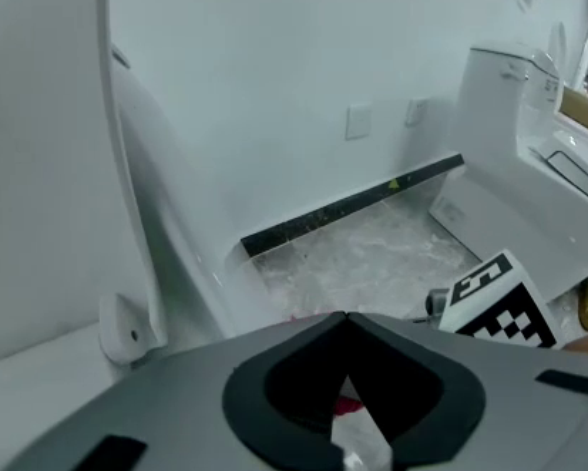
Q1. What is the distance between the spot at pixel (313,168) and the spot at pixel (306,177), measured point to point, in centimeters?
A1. 3.1 centimeters.

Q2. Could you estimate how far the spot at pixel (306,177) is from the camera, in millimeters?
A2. 587 millimeters.

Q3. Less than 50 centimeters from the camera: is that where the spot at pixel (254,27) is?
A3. Yep.

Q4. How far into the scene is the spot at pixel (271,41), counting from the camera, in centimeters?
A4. 32.1 centimeters.

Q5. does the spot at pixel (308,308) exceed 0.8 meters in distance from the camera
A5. Nope.

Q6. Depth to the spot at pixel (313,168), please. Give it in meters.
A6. 0.575 meters.

